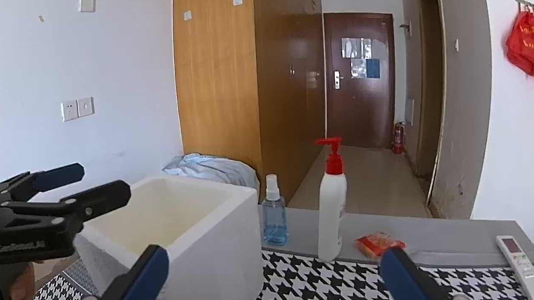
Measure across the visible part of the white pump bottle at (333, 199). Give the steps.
Real size: about 4.1 cm
Opposite edges: (318, 199), (346, 199)
Apparent size = 346 - 318 = 28 px
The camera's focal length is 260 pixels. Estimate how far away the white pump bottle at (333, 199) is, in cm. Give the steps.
Distance = focal length * real size / apparent size = 260 * 4.1 / 28 = 38.1 cm
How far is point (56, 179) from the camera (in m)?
0.180
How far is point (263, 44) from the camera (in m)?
1.415
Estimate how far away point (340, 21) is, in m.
3.212
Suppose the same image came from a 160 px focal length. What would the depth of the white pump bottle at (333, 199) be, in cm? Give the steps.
Distance = focal length * real size / apparent size = 160 * 4.1 / 28 = 23.4 cm
